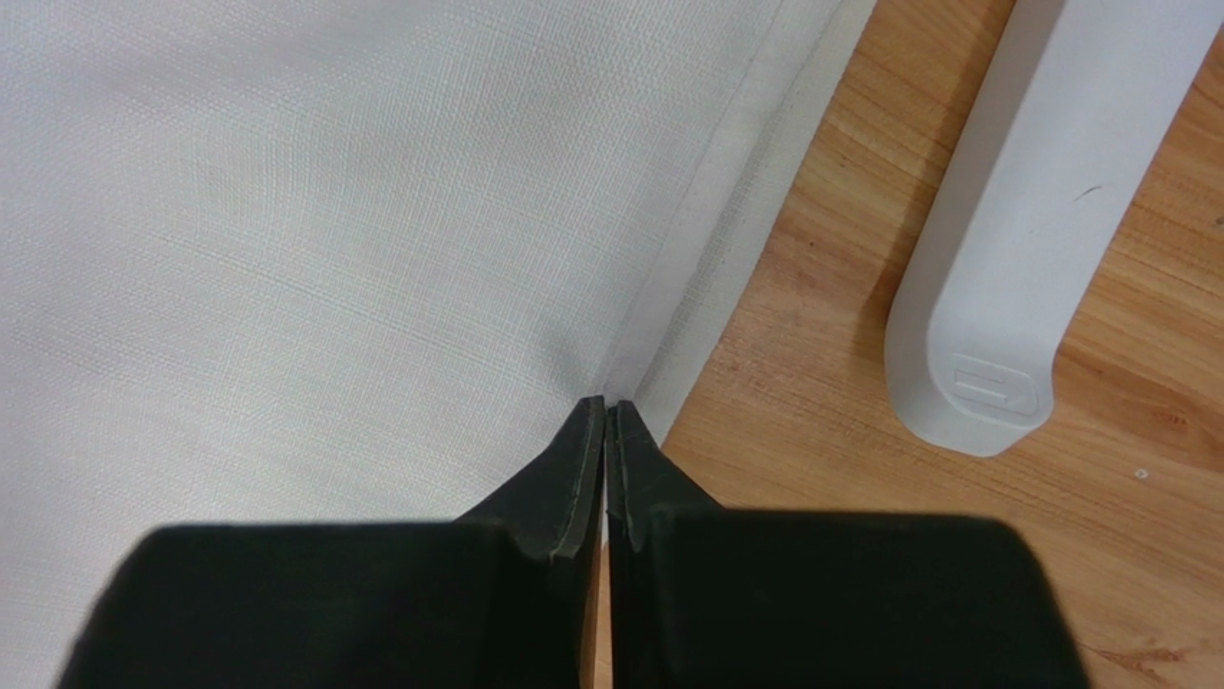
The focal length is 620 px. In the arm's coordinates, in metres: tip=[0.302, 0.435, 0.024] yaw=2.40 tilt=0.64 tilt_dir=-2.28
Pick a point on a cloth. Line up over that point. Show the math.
Cloth: at (367, 211)
Where the gripper would land: (602, 403)
Gap right in the picture ≈ -0.054 m
Gap up in the picture ≈ 0.048 m
Picture right, in the arm's axes = (cos(yaw), sin(yaw)) = (cos(2.40), sin(2.40)) = (-0.737, 0.675)
Picture up, in the arm's axes = (-sin(yaw), cos(yaw)) = (-0.675, -0.737)
Move = gap right * picture right + gap up * picture up = -0.054 * (-0.737, 0.675) + 0.048 * (-0.675, -0.737) = (0.007, -0.072) m
New position = tip + move = (0.302, 0.435) + (0.007, -0.072) = (0.309, 0.363) m
Distance to move = sqrt(0.007^2 + (-0.072)^2) = 0.072 m
Lined up to begin with (within 0.02 m)? 0.072 >= 0.02, so no
